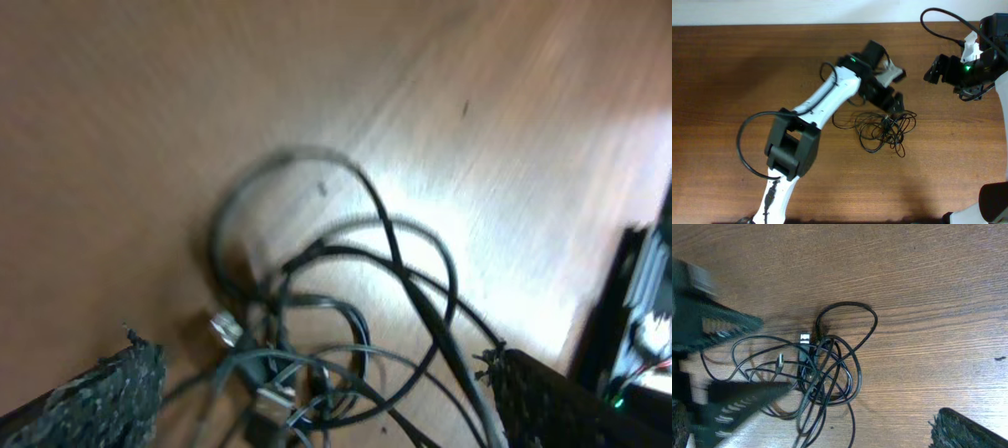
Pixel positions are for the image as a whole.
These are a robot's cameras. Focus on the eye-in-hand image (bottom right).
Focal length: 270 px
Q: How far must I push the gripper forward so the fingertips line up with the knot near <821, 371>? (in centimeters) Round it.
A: Depth-wise, along the approach, the knot near <821, 371> lies in front of the fingers by 22 cm.
